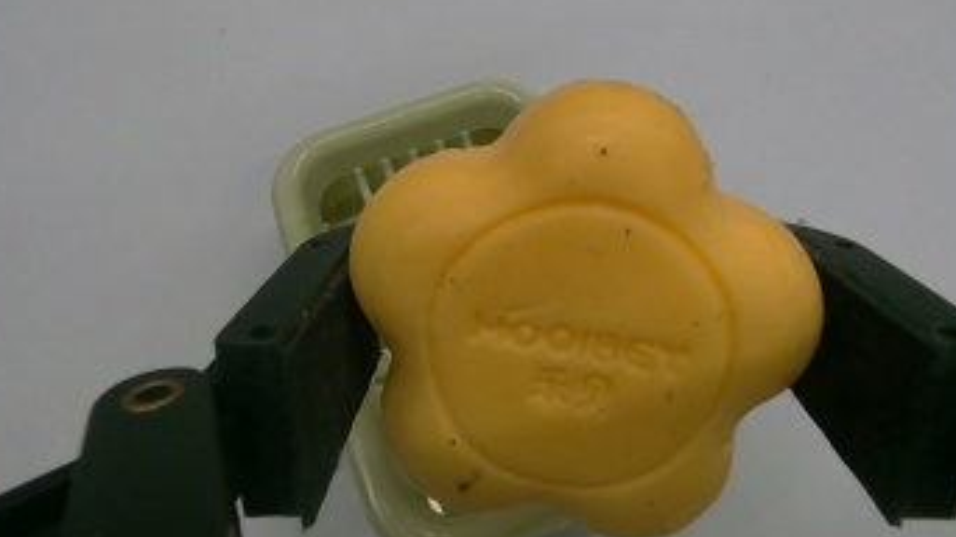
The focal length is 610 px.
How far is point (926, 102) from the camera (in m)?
0.227
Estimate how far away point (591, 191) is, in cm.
6.7
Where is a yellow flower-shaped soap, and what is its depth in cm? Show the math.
Pixel: (588, 295)
Opposite edges: (424, 160), (719, 486)
Size in pixels = √((719 - 424)² + (486 - 160)²) = 440 px
Actual size ≈ 5.4 cm
Distance = focal length · actual size / size in pixels = 610 · 5.4 / 440 = 7.5 cm
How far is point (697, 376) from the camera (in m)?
0.070
